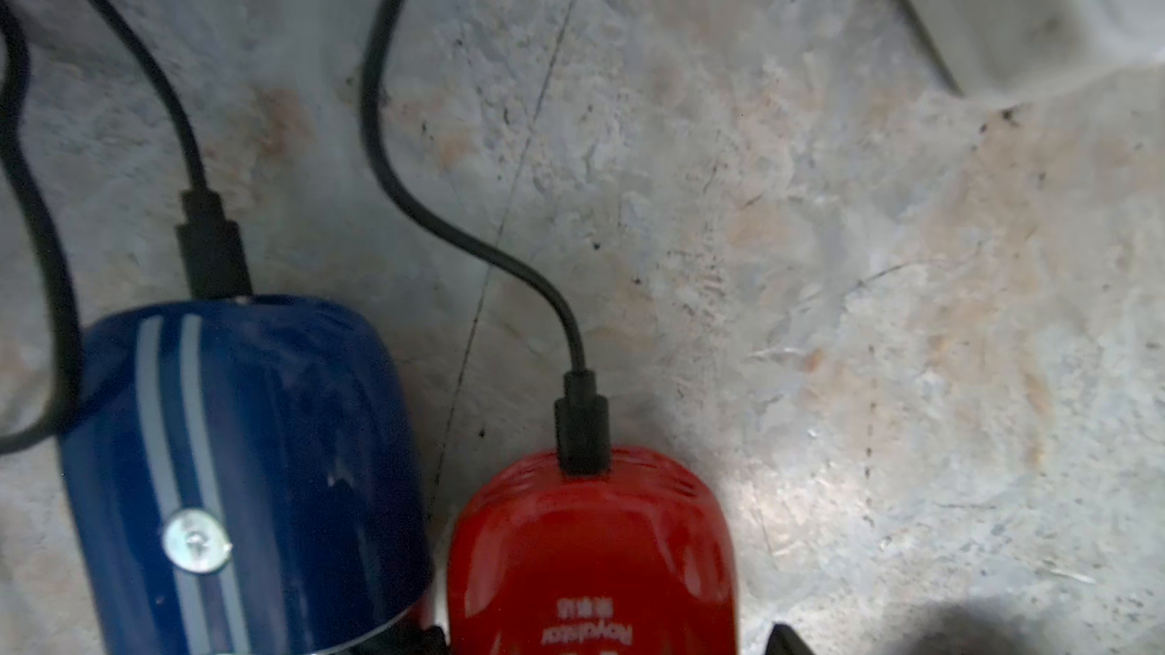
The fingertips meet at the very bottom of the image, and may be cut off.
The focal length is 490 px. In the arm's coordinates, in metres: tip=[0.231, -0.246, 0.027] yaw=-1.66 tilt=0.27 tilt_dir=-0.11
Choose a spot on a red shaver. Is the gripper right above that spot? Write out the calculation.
Red shaver: pixel (590, 601)
Where the gripper would land: (609, 641)
Gap right in the picture: about -0.004 m
Gap up in the picture: about 0.018 m
Picture right, in the arm's axes = (cos(yaw), sin(yaw)) = (cos(-1.66), sin(-1.66)) = (-0.089, -0.996)
Picture up, in the arm's axes = (-sin(yaw), cos(yaw)) = (0.996, -0.089)
Move = gap right * picture right + gap up * picture up = -0.004 * (-0.089, -0.996) + 0.018 * (0.996, -0.089) = (0.018, 0.002) m
Goal = tip + move = (0.231, -0.246) + (0.018, 0.002) = (0.249, -0.244) m
Length of the move = sqrt(0.018^2 + 0.002^2) = 0.018 m
Lined up (within 0.02 m)? 0.018 < 0.02, so yes
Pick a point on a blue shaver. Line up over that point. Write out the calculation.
Blue shaver: pixel (226, 496)
Where the gripper would land: (609, 641)
Gap right in the picture: about -0.060 m
Gap up in the picture: about 0.034 m
Picture right, in the arm's axes = (cos(yaw), sin(yaw)) = (cos(-1.66), sin(-1.66)) = (-0.089, -0.996)
Picture up, in the arm's axes = (-sin(yaw), cos(yaw)) = (0.996, -0.089)
Move = gap right * picture right + gap up * picture up = -0.060 * (-0.089, -0.996) + 0.034 * (0.996, -0.089) = (0.039, 0.057) m
Goal = tip + move = (0.231, -0.246) + (0.039, 0.057) = (0.270, -0.189) m
Length of the move = sqrt(0.039^2 + 0.057^2) = 0.069 m
Lined up to begin with (within 0.02 m)? 0.069 >= 0.02, so no
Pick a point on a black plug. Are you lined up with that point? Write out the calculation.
Black plug: pixel (583, 421)
Where the gripper would land: (609, 641)
Gap right in the picture: about -0.005 m
Gap up in the picture: about 0.042 m
Picture right, in the arm's axes = (cos(yaw), sin(yaw)) = (cos(-1.66), sin(-1.66)) = (-0.089, -0.996)
Picture up, in the arm's axes = (-sin(yaw), cos(yaw)) = (0.996, -0.089)
Move = gap right * picture right + gap up * picture up = -0.005 * (-0.089, -0.996) + 0.042 * (0.996, -0.089) = (0.042, 0.001) m
Goal = tip + move = (0.231, -0.246) + (0.042, 0.001) = (0.273, -0.245) m
Length of the move = sqrt(0.042^2 + 0.001^2) = 0.042 m
Lined up (within 0.02 m)? 0.042 >= 0.02, so no
